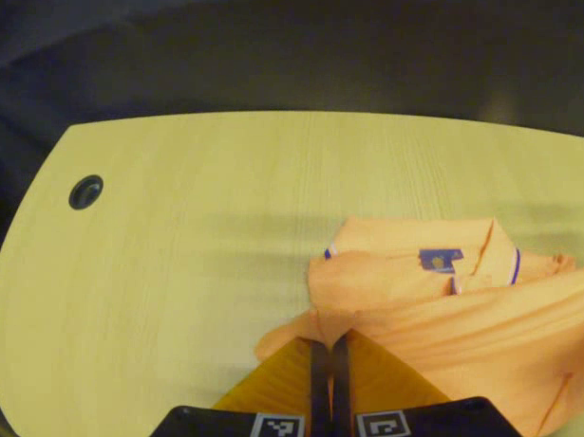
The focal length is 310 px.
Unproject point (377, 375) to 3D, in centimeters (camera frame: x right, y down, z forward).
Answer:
(3.1, 7.1, 10.0)

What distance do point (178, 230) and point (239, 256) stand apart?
79 millimetres

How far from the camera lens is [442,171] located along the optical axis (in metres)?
0.323

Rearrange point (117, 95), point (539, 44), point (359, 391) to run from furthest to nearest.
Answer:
point (117, 95) > point (539, 44) > point (359, 391)

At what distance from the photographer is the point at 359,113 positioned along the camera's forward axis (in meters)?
0.396

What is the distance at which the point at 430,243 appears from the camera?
264 mm

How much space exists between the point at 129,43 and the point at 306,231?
392 mm

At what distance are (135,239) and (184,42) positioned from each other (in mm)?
294

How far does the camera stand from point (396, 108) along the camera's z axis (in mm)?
388

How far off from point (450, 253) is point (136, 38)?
500mm

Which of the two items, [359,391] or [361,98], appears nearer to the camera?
[359,391]

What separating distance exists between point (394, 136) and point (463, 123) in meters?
0.122

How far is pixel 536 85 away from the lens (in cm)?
28.5

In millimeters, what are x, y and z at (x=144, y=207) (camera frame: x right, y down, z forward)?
(-179, -13, 337)

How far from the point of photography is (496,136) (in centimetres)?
35.2

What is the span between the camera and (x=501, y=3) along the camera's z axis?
0.683ft

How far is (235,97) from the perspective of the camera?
40.0 centimetres

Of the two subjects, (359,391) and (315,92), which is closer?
(359,391)

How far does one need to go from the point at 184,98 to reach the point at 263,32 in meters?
0.167

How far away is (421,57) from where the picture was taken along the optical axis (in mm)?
312

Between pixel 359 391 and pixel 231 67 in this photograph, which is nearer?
pixel 359 391

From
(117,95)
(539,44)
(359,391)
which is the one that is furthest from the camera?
(117,95)

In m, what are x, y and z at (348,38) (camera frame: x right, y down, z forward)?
(0.065, -0.251, 0.307)
